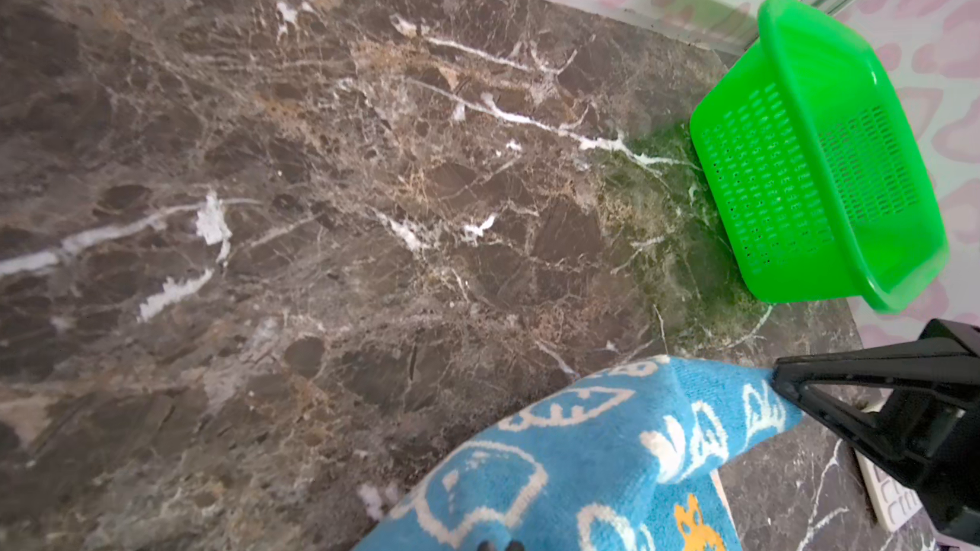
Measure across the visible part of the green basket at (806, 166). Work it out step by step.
Physical span ≈ 21.2 cm
Edge pixels: (759, 30), (865, 300)
Apparent span = √((865 − 759)² + (300 − 30)²) = 290 px
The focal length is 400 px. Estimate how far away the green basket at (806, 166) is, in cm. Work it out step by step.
Depth = focal length × physical span / apparent span = 400 × 21.2 / 290 = 29.2 cm
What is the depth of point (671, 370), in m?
0.189
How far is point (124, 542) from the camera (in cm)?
13.5
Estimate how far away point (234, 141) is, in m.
0.180
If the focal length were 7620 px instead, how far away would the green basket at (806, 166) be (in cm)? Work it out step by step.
Depth = focal length × physical span / apparent span = 7620 × 21.2 / 290 = 557.0 cm
